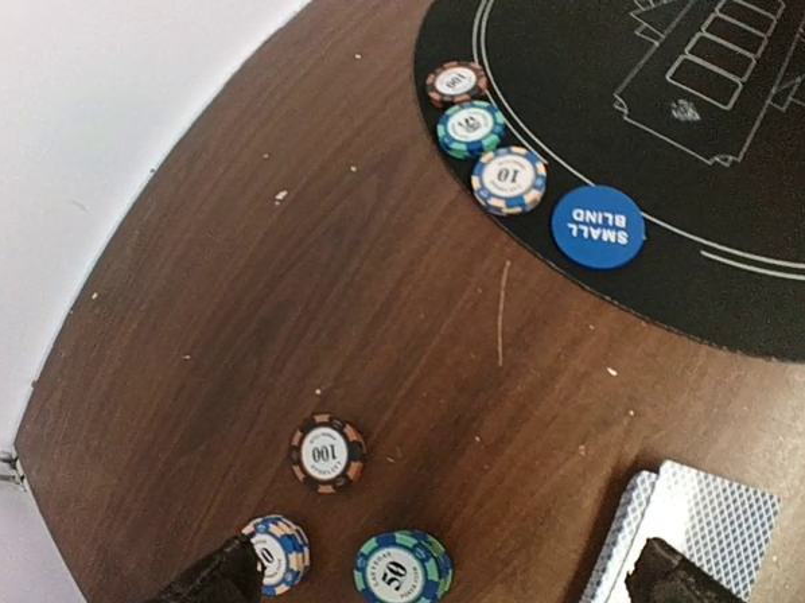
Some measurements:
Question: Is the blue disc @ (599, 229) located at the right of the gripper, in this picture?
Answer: yes

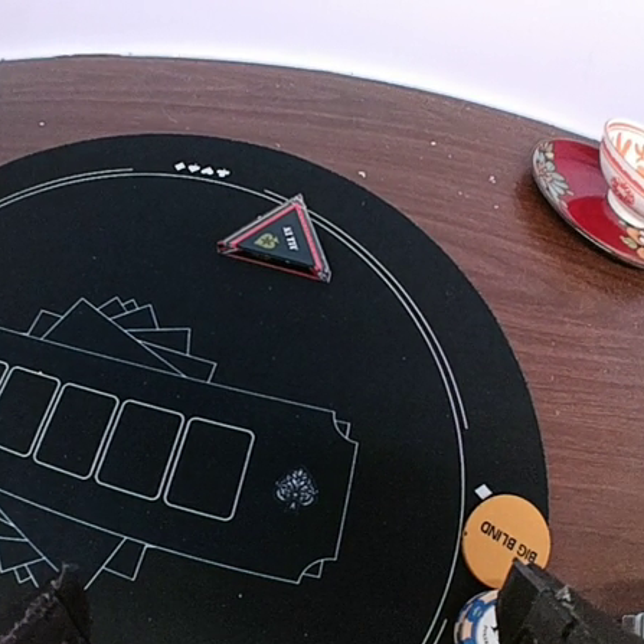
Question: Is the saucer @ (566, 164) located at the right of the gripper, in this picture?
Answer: yes

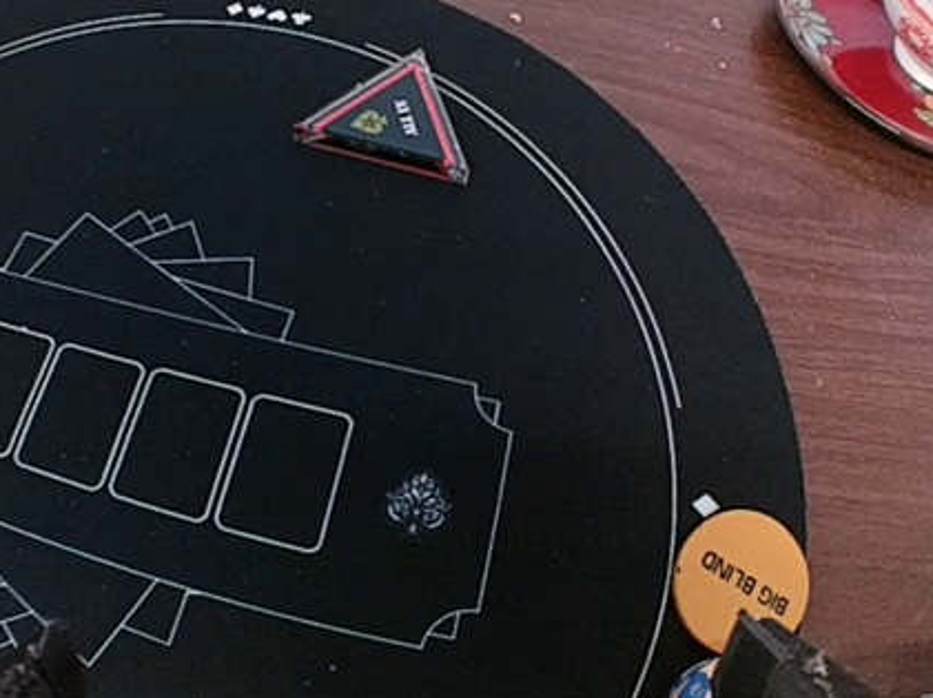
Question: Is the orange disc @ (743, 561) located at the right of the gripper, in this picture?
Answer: yes

